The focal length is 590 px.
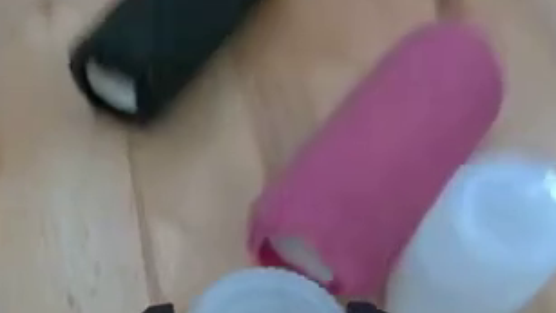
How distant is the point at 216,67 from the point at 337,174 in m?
0.091

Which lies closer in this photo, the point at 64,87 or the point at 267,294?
the point at 267,294

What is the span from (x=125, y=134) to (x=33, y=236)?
0.052 meters

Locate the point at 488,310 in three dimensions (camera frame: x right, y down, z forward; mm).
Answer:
(53, 40, 153)

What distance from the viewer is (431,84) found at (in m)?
0.199

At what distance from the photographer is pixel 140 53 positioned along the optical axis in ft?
0.662

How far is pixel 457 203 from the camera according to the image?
0.470 feet

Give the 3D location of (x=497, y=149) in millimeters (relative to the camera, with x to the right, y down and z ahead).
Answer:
(80, -2, 229)

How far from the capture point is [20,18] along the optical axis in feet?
0.827

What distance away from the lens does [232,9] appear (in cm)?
23.0

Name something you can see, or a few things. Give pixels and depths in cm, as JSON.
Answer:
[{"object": "pink tube", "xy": [384, 161], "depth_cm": 17.9}]

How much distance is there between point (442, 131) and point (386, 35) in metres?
0.080

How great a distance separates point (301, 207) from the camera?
16.6 cm

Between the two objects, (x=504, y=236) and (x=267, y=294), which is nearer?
(x=267, y=294)

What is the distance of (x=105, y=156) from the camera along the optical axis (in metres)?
0.213

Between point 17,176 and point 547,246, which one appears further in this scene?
point 17,176

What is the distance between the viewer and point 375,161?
0.178 metres

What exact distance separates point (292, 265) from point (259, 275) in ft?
0.271
